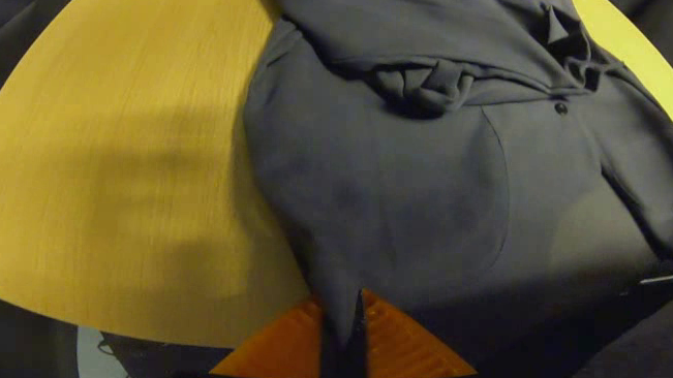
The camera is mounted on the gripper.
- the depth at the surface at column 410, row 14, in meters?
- 0.285m
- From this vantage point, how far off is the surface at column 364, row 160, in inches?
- 9.1in
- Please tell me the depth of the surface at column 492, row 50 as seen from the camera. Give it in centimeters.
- 27.0cm
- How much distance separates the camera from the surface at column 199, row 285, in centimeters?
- 19.0cm
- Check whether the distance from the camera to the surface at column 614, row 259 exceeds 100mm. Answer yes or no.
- yes
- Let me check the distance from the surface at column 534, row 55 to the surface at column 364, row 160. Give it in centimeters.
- 22.6cm
